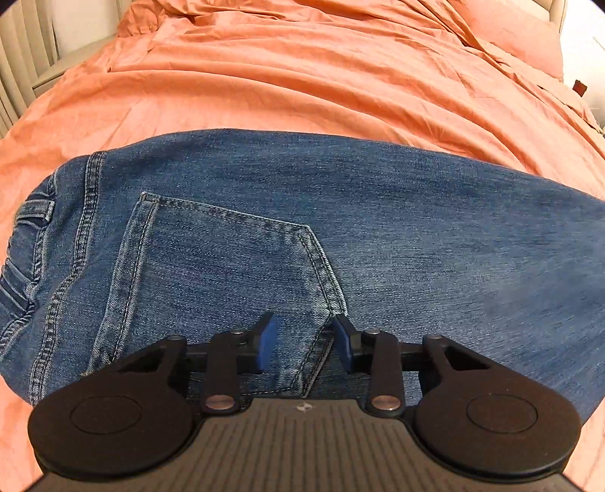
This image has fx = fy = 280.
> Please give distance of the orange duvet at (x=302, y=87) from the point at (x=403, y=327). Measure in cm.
25.0 cm.
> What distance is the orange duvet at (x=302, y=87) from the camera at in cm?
26.1 cm.
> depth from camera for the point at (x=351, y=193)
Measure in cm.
19.3 cm.
